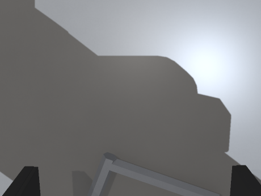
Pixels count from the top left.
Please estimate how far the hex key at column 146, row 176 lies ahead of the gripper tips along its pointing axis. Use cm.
2
